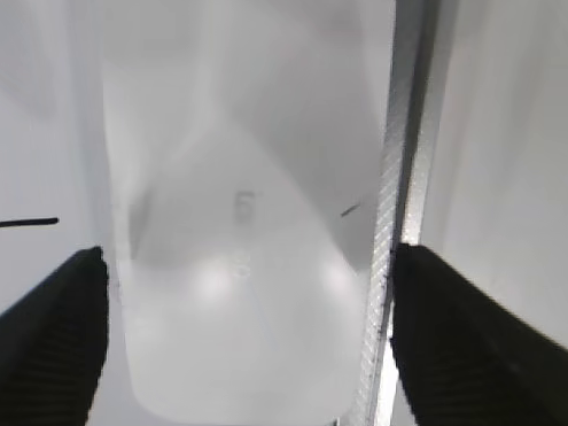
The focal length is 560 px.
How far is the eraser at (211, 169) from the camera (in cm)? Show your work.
Actual span ~ 6.3 cm
Endpoints: (110, 169), (380, 169)
Span in the image = 380 - 110 = 270 px
Distance from the camera = focal length * actual span / span in the image = 560 * 6.3 / 270 = 13.1 cm
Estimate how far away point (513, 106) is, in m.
0.152
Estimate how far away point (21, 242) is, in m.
0.174
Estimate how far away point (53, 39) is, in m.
0.148
